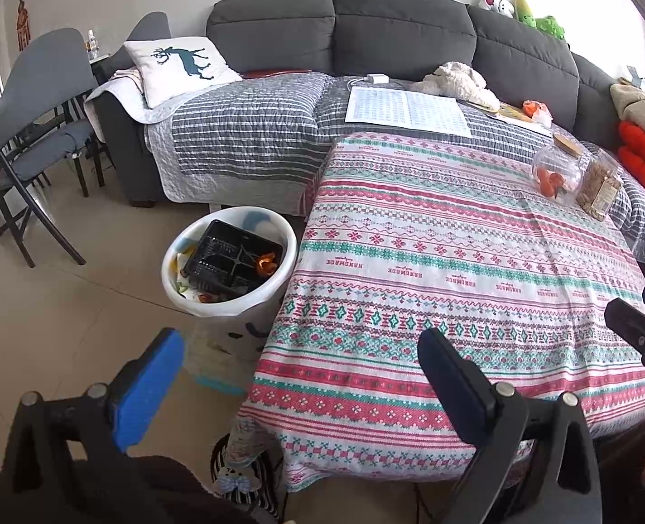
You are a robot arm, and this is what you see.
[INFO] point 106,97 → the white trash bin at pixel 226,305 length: 83 centimeters
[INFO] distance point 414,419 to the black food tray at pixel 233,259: 29 centimeters
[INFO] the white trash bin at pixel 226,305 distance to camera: 29 centimeters
